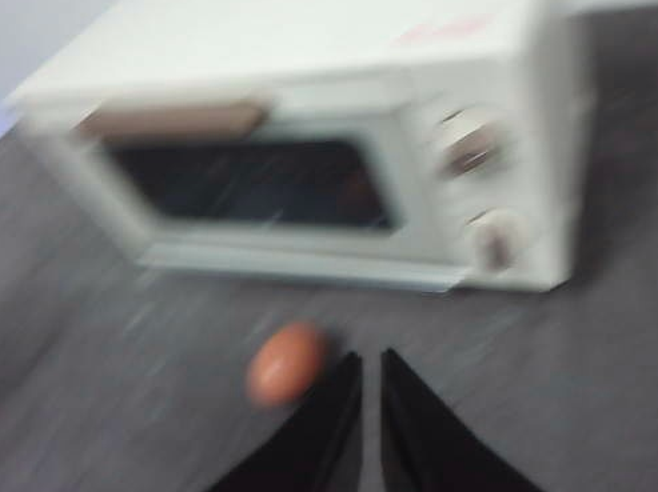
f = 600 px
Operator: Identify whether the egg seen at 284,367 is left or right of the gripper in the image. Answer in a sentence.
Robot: To reach the egg seen at 284,367, the hand has to go left.
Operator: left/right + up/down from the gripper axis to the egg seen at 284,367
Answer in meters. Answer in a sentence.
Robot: The alignment correction needed for the egg seen at 284,367 in the end effector's frame is 0.055 meters to the left and 0.157 meters down.
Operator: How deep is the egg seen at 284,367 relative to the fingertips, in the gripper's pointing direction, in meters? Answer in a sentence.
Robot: The egg seen at 284,367 lies ahead of the gripper tips, along the gripper axis, by 0.229 meters.
